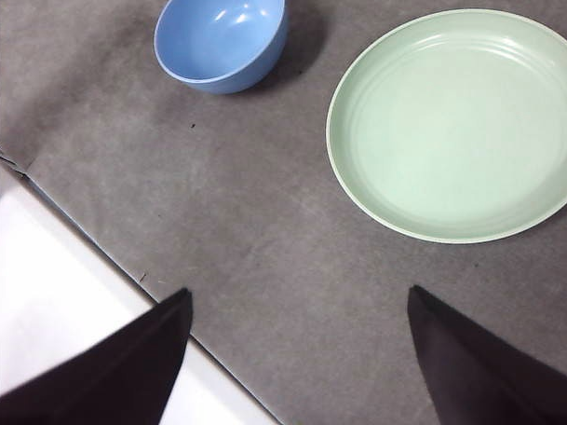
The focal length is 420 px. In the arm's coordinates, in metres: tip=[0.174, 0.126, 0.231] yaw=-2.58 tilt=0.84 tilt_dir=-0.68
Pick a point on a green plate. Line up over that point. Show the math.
Green plate: at (458, 130)
Spot straight below the gripper: (397, 352)
Error right in the picture ≈ 0.065 m
Error up in the picture ≈ 0.169 m
Picture right, in the arm's axes = (cos(yaw), sin(yaw)) = (cos(-2.58), sin(-2.58)) = (-0.846, -0.533)
Picture up, in the arm's axes = (-sin(yaw), cos(yaw)) = (0.533, -0.846)
Move = error right × picture right + error up × picture up = 0.065 × (-0.846, -0.533) + 0.169 × (0.533, -0.846) = (0.035, -0.178) m
Target = tip + move = (0.174, 0.126) + (0.035, -0.178) = (0.209, -0.052) m
Distance to move = √(0.035² + (-0.178)²) = 0.181 m
Lined up to begin with (within 0.02 m)? 0.181 ≥ 0.02, so no
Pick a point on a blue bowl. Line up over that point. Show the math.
Blue bowl: at (222, 26)
Spot straight below the gripper: (397, 352)
Error right in the picture ≈ -0.156 m
Error up in the picture ≈ 0.334 m
Picture right, in the arm's axes = (cos(yaw), sin(yaw)) = (cos(-2.58), sin(-2.58)) = (-0.846, -0.533)
Picture up, in the arm's axes = (-sin(yaw), cos(yaw)) = (0.533, -0.846)
Move = error right × picture right + error up × picture up = -0.156 × (-0.846, -0.533) + 0.334 × (0.533, -0.846) = (0.310, -0.199) m
Target = tip + move = (0.174, 0.126) + (0.310, -0.199) = (0.484, -0.073) m
Distance to move = √(0.310² + (-0.199)²) = 0.368 m
Lined up to begin with (within 0.02 m)? 0.368 ≥ 0.02, so no
